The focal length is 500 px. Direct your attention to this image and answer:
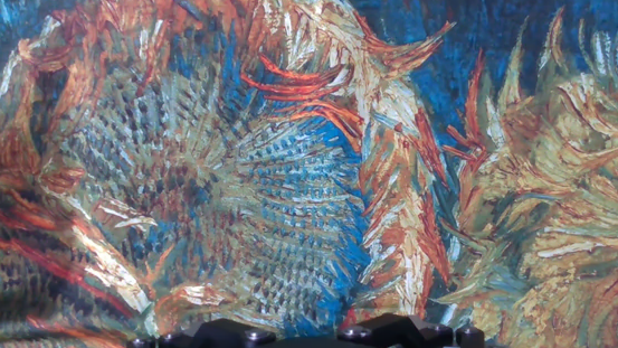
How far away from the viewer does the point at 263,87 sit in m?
0.417

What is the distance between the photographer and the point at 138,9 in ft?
1.369

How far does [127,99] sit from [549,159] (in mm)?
350

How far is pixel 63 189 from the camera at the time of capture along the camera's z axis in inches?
16.27

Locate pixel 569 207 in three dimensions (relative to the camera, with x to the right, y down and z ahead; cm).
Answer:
(21.7, 2.8, 41.9)

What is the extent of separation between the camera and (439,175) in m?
0.417

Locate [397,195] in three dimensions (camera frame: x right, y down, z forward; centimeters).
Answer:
(7.3, 1.8, 41.7)

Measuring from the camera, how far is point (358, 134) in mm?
417

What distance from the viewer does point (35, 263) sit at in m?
0.413

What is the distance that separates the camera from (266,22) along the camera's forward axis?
417 mm

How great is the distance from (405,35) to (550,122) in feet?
0.462

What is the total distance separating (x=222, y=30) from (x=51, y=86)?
5.72 inches

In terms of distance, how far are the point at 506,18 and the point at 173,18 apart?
0.274m

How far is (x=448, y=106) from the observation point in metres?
0.418

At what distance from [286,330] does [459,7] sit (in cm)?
30.2

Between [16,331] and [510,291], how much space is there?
1.312ft

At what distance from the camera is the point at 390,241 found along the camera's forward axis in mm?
417

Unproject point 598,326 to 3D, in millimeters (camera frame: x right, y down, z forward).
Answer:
(242, 127, 419)
